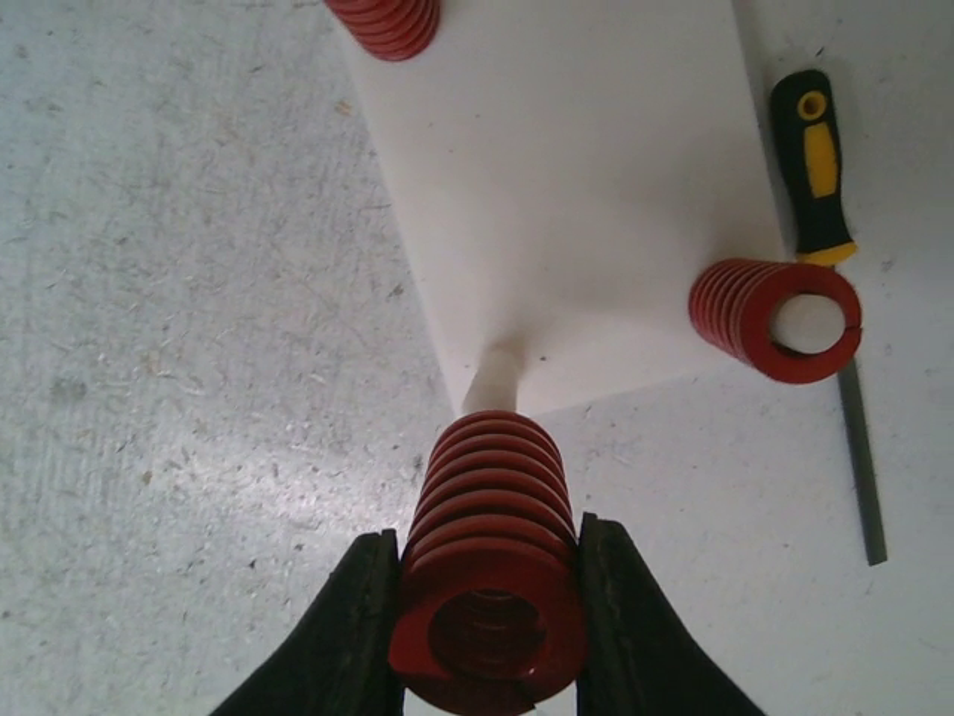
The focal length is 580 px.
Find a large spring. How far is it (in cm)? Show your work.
Location: (488, 640)
Opposite edges: (403, 563), (574, 563)
Span in the image = 574 - 403 = 171 px
True span ≈ 2.6 cm
Depth = focal length * true span / span in the image = 580 * 2.6 / 171 = 8.8 cm
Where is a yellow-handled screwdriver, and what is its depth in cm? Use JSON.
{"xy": [802, 100], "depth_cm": 17.7}
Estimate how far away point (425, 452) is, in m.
0.22
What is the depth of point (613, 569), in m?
0.07
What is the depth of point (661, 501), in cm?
21.8
